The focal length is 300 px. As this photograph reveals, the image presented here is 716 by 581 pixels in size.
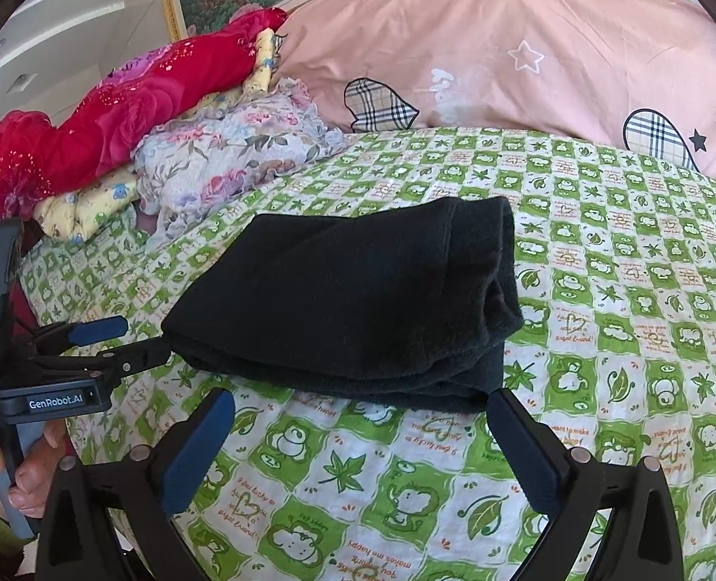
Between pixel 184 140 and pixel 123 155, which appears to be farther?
pixel 184 140

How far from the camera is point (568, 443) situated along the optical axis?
0.130 m

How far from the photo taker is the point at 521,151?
378 mm

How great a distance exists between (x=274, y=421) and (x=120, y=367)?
4.22 inches

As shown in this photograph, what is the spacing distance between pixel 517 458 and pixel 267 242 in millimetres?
236

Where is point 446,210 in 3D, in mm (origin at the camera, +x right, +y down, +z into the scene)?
(52, -47, 167)

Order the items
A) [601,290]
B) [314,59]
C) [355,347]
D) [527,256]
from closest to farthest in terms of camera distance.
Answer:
[355,347], [601,290], [527,256], [314,59]

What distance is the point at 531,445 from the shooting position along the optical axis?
0.071 meters

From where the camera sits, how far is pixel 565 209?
0.985 ft

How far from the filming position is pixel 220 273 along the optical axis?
0.768 ft

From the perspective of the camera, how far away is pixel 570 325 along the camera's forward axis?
18.5cm

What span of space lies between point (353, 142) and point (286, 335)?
51.4 centimetres

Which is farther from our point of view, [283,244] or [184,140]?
[184,140]

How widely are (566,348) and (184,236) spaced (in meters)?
0.537

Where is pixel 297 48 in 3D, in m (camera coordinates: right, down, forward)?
(-0.135, -0.545, 0.504)

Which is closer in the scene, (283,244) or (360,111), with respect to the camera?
(283,244)

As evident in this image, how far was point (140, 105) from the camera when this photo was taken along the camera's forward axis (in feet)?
1.208

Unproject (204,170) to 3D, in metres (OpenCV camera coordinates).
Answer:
(-0.289, -0.229, 0.486)

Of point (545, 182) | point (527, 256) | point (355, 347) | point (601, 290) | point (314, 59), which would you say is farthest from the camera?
point (314, 59)

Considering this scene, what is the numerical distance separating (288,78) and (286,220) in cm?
55.4

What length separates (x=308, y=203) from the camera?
1.427 feet

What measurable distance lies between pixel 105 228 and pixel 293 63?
540 millimetres

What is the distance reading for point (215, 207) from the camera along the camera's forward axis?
19.80 inches
